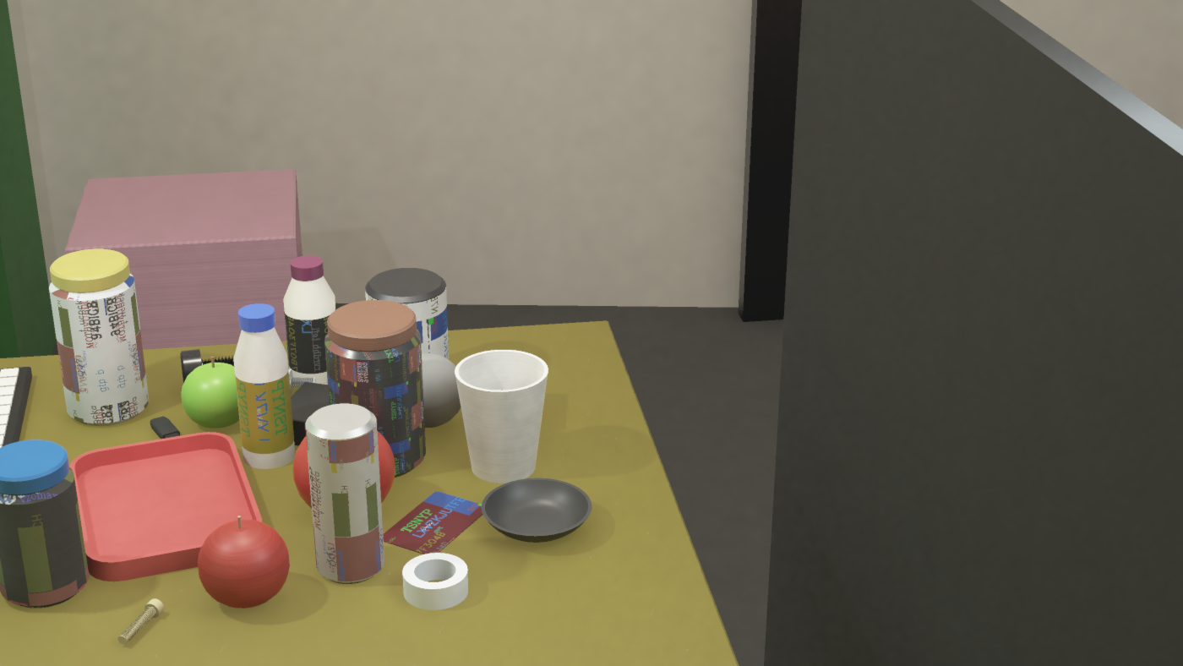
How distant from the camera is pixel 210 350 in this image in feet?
5.558

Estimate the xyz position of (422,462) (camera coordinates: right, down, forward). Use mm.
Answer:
(-148, 113, 1496)

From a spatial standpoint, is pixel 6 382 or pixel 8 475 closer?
pixel 8 475

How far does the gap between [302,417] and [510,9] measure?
231.9cm

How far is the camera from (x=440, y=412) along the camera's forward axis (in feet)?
4.993

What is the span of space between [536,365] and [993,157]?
45.3 centimetres

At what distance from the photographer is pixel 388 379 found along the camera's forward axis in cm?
142.4

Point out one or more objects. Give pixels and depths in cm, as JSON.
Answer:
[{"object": "bowl", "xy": [536, 509], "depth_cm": 142.0}, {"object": "jar", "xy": [40, 526], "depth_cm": 126.2}]

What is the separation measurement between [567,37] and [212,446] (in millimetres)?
2354

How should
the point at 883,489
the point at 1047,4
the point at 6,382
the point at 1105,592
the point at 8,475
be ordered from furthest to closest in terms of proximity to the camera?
the point at 1047,4
the point at 6,382
the point at 883,489
the point at 8,475
the point at 1105,592

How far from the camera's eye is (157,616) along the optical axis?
1.284 metres

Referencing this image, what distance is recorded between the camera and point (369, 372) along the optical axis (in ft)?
4.651

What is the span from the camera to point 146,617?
1272mm

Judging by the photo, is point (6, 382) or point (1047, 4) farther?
point (1047, 4)

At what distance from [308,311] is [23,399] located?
0.272 metres

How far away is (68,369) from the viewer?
1530mm

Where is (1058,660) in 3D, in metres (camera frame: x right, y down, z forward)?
(0.310, 0.217, 1.139)

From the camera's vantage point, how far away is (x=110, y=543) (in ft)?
4.501
